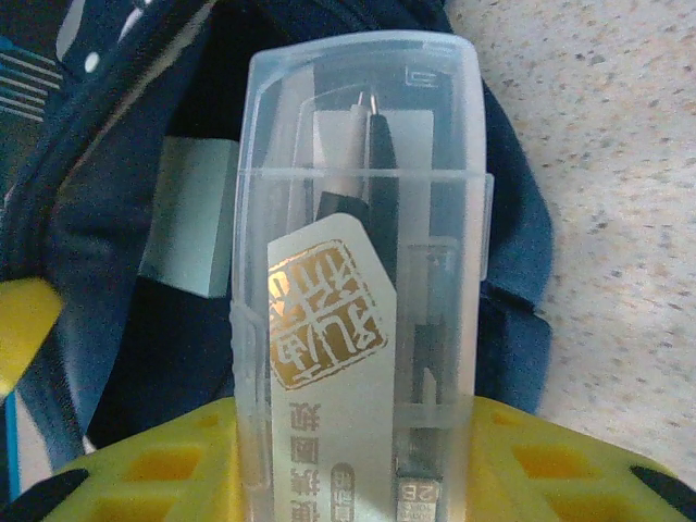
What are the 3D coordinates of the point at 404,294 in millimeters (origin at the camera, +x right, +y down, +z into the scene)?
(9, 5, 72)

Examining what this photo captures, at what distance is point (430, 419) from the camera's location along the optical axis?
0.074 meters

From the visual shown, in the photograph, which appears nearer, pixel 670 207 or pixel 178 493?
pixel 178 493

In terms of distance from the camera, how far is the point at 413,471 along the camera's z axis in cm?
7.4

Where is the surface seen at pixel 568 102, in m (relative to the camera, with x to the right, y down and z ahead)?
(0.094, -0.070, 0.181)

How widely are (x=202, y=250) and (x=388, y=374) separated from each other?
5.98 inches

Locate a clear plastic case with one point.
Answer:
[359,273]

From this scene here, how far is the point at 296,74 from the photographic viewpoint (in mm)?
75

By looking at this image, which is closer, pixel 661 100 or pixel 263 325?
pixel 263 325

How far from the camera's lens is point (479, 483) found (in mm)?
71

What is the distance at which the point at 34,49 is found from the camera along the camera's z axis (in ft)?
1.445

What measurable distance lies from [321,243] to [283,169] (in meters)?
0.015

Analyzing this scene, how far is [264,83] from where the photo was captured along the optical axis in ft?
0.250

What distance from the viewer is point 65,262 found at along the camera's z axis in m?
0.168

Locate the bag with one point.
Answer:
(103, 273)

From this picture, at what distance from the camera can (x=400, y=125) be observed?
0.072 meters

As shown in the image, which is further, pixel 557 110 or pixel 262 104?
pixel 557 110

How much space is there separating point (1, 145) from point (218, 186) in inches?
22.32
